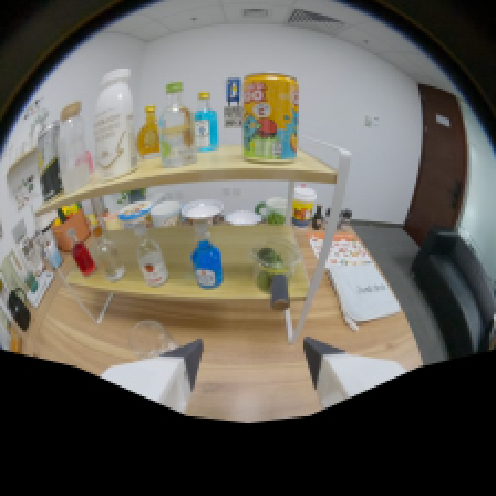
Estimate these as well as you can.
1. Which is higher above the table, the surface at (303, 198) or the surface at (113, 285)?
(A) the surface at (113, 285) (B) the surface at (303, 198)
(A) the surface at (113, 285)
